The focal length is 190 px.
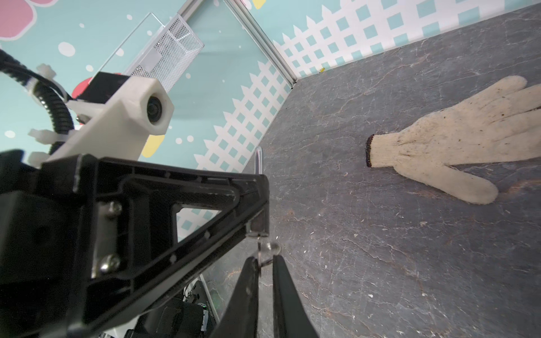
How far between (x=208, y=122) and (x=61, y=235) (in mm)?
639

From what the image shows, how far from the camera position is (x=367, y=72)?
487 millimetres

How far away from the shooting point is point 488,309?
18.2 cm

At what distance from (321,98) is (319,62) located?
196mm

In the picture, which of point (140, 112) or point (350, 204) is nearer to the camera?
point (140, 112)

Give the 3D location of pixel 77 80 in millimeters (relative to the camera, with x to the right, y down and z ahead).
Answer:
(-488, -198, 489)

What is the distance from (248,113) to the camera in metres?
0.76

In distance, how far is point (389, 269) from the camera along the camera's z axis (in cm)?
24.9

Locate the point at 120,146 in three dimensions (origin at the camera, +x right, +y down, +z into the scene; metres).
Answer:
(-0.099, -0.009, 0.128)

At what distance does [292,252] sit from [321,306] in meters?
0.10

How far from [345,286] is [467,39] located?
17.89 inches

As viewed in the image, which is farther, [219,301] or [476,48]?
[219,301]

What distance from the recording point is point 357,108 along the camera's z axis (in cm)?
44.2

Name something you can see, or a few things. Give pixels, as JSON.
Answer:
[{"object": "key", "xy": [269, 248]}]

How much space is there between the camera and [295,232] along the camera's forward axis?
1.258ft

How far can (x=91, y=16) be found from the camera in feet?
1.60

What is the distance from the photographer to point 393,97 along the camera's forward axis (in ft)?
1.27

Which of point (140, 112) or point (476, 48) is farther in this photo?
point (476, 48)
